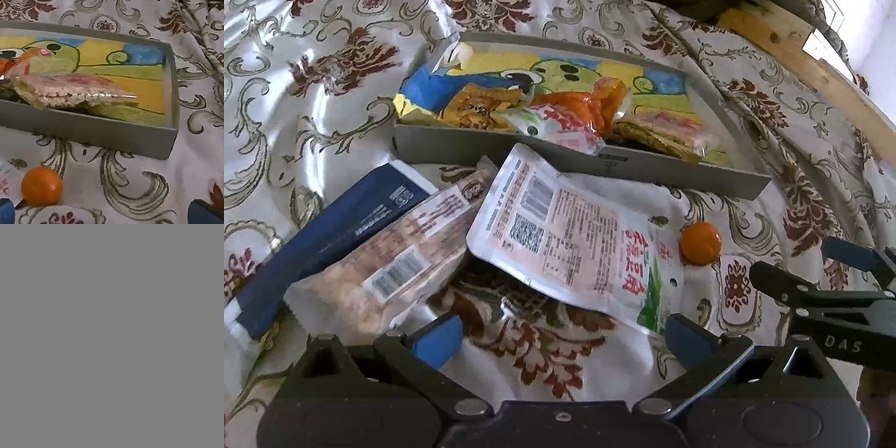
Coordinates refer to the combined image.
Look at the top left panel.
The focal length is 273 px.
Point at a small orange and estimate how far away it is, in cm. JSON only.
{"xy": [42, 186], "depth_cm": 20.6}
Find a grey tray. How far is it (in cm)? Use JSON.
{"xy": [98, 130], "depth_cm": 23.9}
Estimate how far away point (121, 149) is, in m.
0.247
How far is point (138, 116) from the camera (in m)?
0.302
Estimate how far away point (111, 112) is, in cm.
27.7
